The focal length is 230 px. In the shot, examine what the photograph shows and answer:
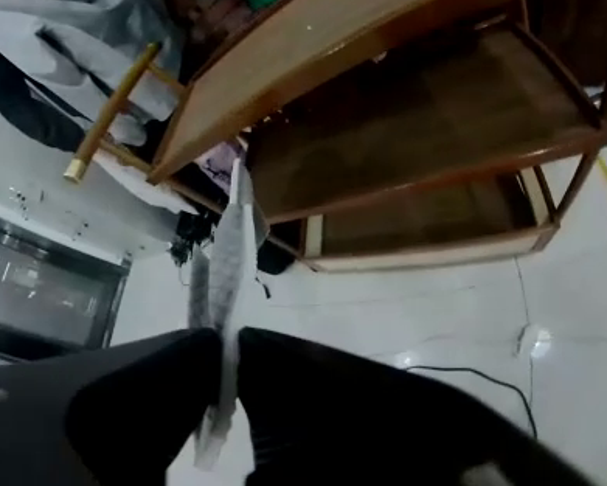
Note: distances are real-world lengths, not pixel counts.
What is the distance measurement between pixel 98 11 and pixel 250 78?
1.839 feet

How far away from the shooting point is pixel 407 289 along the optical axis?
0.693 metres

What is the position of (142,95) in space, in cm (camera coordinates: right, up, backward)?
(-37.2, 35.9, -40.6)

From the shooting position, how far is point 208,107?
0.303 m

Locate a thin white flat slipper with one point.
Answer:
(222, 263)

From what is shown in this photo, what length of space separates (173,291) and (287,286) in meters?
0.895

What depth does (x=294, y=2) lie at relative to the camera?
277mm

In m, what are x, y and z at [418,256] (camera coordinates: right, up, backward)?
(0.301, -0.040, -0.625)

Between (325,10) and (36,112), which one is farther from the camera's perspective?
(36,112)

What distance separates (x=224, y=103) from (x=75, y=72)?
0.437 m

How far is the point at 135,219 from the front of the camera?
1.162 m

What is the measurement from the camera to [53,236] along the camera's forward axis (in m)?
1.250

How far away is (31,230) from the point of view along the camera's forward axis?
3.554ft

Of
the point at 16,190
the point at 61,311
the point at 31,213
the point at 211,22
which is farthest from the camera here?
the point at 61,311

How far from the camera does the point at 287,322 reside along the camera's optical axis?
85.9cm

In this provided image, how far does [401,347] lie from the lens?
656mm

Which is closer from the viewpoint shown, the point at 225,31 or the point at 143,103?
the point at 143,103

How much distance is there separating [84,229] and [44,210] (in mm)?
308
